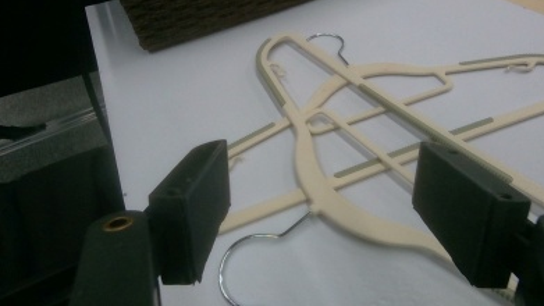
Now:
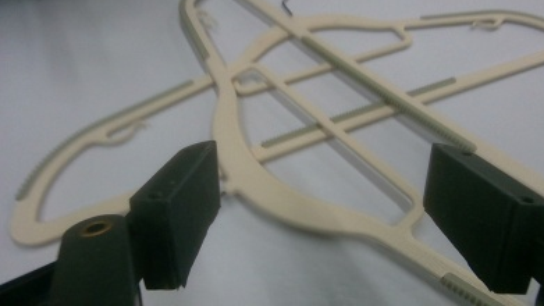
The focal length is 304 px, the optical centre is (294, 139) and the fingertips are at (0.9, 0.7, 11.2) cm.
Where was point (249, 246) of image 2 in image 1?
[332, 255]
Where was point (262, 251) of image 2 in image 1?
[342, 258]
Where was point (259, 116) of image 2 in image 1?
[330, 151]
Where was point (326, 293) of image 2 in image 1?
[393, 291]
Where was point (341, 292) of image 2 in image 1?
[405, 291]
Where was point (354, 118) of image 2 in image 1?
[406, 154]
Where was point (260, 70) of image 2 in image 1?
[327, 113]
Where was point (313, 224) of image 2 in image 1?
[381, 238]
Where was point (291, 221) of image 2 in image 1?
[362, 235]
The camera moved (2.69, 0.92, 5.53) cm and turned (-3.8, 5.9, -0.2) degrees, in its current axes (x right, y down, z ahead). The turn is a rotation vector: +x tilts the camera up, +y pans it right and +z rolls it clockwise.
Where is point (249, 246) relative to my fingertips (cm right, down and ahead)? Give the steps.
Same point in image 1: (332, 255)
Lens distortion: small
With the camera's turn undone = (332, 255) rotated by (3.8, -5.9, 0.2) degrees = (300, 232)
Parallax in x = 300 − 249 = 51 px
Pixels from centre = 300 − 294 = 6 px
Depth = (focal length × move right − pixels from centre × move ahead) / parallax = (304 × 2.69 − 6 × 5.53) / 51 = (817.76 − 33.18) / 51 = 784.58 / 51 = 15.4 cm
Right of the camera = (x − centre x) × depth / focal length = (249 − 294) × 15.4 / 304 = -2.3 cm
Down from the camera = (y − centre y) × depth / focal length = (246 − 139) × 15.4 / 304 = 5.4 cm
From the fingertips = (right, down, depth) − fingertips = (-2.3, 5.4, 15.4) − (0.9, 0.7, 11.2) = (-3.2, 4.7, 4.2) cm
Is that point where the fingertips would close? no
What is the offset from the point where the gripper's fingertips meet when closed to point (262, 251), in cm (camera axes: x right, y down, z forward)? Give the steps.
Same point in image 1: (342, 258)
Lens distortion: small
With the camera's turn undone = (342, 258) rotated by (3.8, -5.9, 0.2) degrees = (309, 234)
Parallax in x = 309 − 262 = 47 px
Pixels from centre = 309 − 294 = 15 px
Depth = (focal length × move right − pixels from centre × move ahead) / parallax = (304 × 2.69 − 15 × 5.53) / 47 = (817.76 − 82.95) / 47 = 734.81 / 47 = 15.6 cm
Right of the camera = (x − centre x) × depth / focal length = (262 − 294) × 15.6 / 304 = -1.6 cm
Down from the camera = (y − centre y) × depth / focal length = (251 − 139) × 15.6 / 304 = 5.7 cm
From the fingertips = (right, down, depth) − fingertips = (-1.6, 5.7, 15.6) − (0.9, 0.7, 11.2) = (-2.5, 5.0, 4.4) cm
Is that point where the fingertips would close? no
